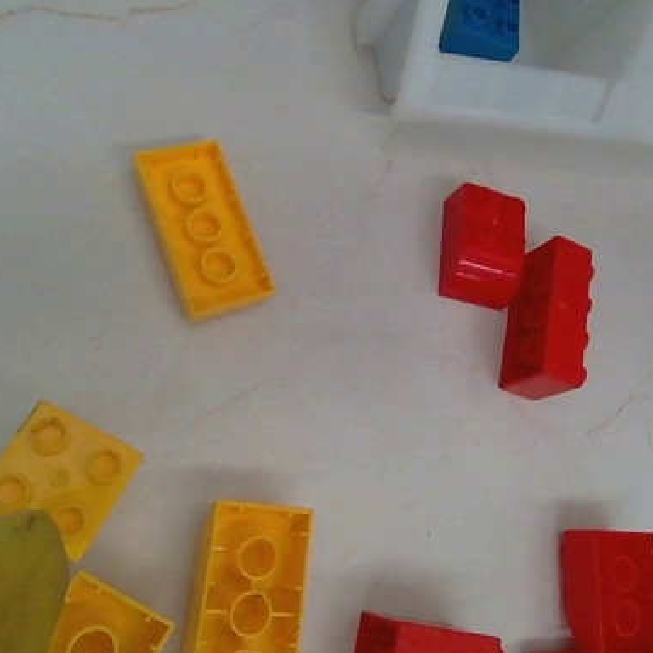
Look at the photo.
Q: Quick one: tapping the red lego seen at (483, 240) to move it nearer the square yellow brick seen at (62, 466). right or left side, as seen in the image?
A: Right.
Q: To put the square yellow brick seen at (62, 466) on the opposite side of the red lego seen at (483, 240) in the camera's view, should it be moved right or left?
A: Right.
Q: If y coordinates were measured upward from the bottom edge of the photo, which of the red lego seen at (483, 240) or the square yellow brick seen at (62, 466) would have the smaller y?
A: The square yellow brick.
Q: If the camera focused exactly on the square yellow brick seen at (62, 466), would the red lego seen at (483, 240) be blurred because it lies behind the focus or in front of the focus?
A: Behind the focus.
